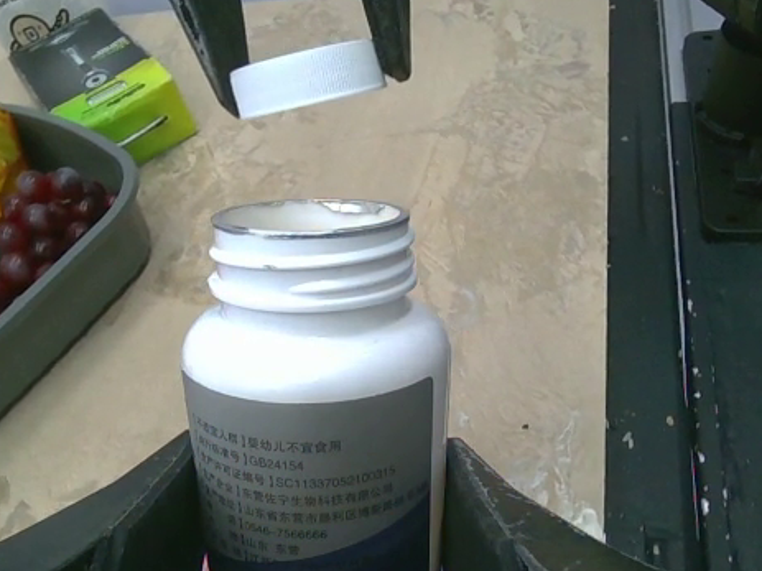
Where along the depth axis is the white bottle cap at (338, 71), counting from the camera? 152 mm
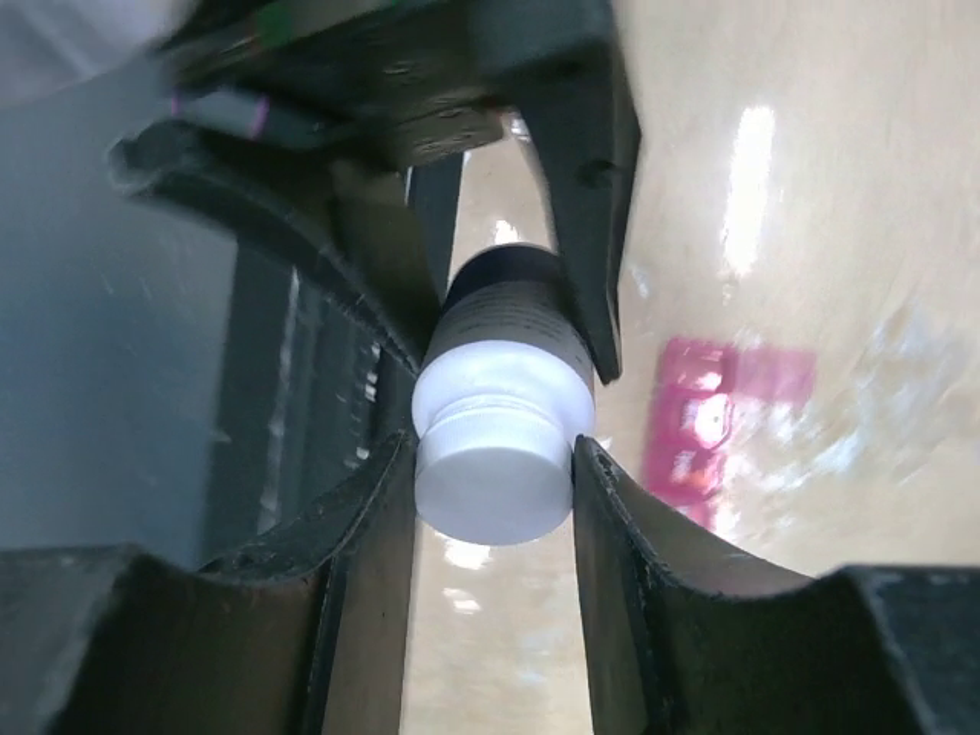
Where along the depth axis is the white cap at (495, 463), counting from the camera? 136 mm
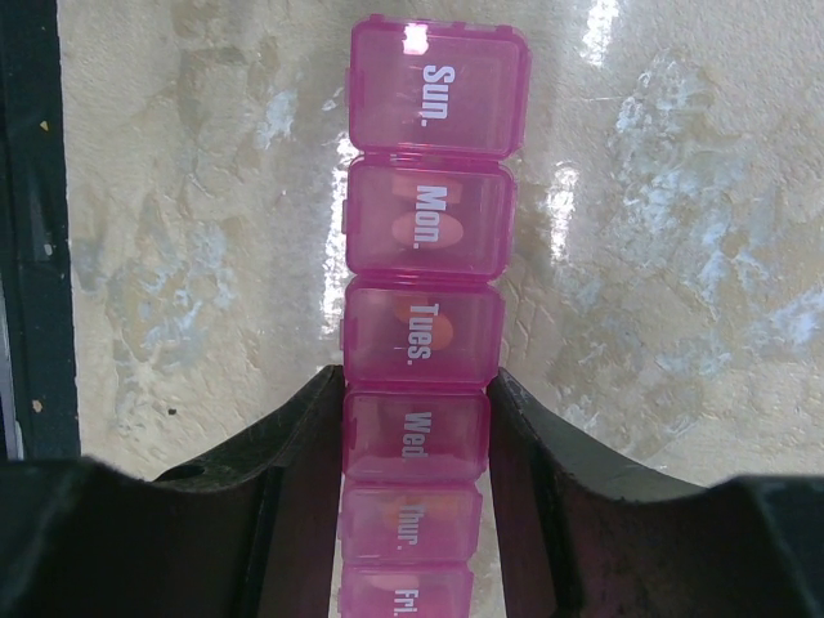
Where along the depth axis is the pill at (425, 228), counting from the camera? 119 mm
